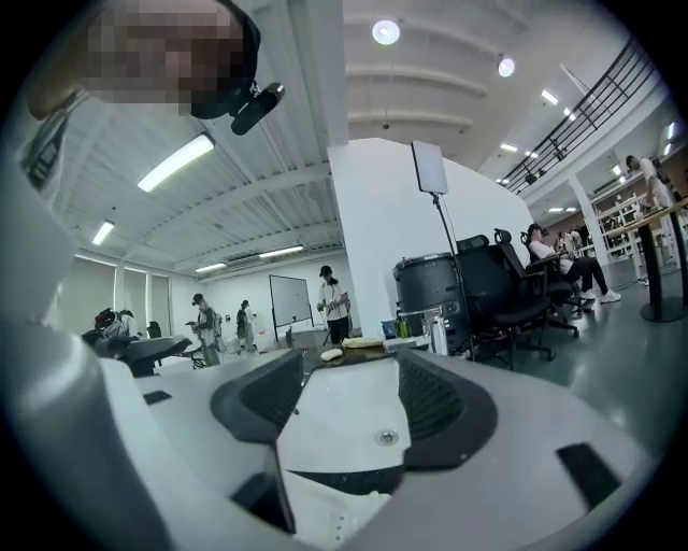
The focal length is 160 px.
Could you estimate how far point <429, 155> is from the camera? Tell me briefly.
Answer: Somewhere near 1.01 metres.
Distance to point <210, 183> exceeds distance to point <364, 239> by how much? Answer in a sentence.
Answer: It's 0.43 metres deeper.
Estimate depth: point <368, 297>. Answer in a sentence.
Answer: That's 1.36 metres.
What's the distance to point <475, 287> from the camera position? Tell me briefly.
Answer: 1.21 metres from the camera.
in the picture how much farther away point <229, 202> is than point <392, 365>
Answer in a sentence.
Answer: The gap is 1.62 metres.
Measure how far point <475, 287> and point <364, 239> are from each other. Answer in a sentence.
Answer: My estimate is 1.10 metres.
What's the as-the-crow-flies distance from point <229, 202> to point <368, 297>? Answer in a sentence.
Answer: It comes to 2.51 metres.
